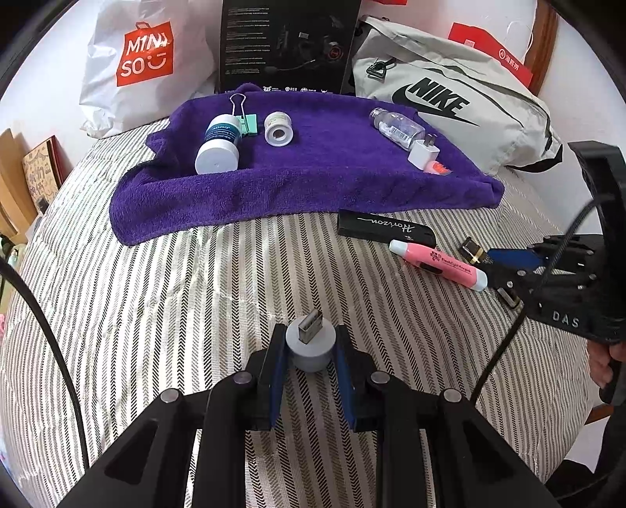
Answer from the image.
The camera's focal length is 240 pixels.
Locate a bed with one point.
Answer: <176, 305>
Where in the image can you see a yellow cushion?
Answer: I can't see the yellow cushion here.
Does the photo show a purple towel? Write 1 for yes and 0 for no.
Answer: 1
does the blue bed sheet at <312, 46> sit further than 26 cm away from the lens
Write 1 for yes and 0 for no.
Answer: I don't see any blue bed sheet in this image.
